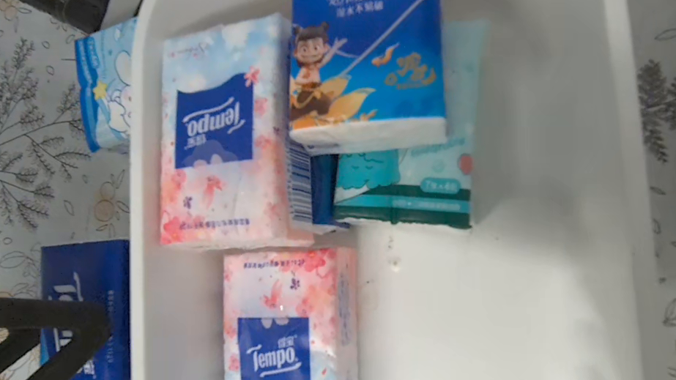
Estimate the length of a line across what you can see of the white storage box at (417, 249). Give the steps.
Physical size ≈ 16.2 cm
Endpoints: (131, 270), (650, 233)
Size in pixels = √((650 - 131)² + (270 - 233)²) = 520 px
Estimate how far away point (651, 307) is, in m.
0.127
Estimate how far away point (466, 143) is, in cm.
17.6
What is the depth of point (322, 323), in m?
0.185
